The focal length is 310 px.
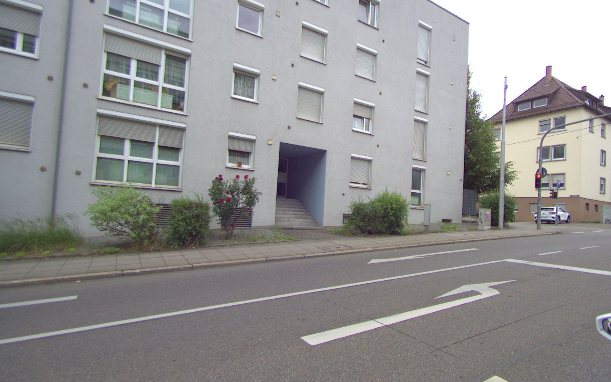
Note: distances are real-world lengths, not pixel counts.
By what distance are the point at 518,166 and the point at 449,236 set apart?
1165 inches

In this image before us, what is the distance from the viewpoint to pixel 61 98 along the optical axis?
9.88 meters

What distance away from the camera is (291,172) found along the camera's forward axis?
1783cm

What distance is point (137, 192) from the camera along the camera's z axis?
29.5 feet

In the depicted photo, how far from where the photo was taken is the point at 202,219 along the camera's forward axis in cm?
978

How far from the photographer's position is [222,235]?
1097 cm

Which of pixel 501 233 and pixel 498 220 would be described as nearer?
pixel 501 233

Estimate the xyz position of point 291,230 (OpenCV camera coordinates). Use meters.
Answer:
(-0.66, 1.49, 13.12)

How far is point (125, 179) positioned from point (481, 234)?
14.4 m

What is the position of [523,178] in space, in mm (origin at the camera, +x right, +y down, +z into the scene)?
(24153, -1571, 35069)

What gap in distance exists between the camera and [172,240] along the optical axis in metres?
9.10

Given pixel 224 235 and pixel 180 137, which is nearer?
pixel 224 235

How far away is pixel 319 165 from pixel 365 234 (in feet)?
13.9

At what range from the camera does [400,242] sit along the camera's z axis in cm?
1104

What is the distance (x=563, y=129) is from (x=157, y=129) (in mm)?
38171

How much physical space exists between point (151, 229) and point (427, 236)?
9.99 metres

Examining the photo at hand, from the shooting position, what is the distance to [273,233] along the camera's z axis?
1171 cm

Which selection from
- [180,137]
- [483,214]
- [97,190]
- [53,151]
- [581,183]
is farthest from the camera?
[581,183]

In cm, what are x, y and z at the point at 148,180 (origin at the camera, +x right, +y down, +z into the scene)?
(-577, -44, 1131)

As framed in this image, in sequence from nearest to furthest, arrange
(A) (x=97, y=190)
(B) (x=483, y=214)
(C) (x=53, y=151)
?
(A) (x=97, y=190) < (C) (x=53, y=151) < (B) (x=483, y=214)

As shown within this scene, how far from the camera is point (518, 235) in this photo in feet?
46.2

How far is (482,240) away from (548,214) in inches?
886

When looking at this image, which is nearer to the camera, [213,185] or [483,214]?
[213,185]
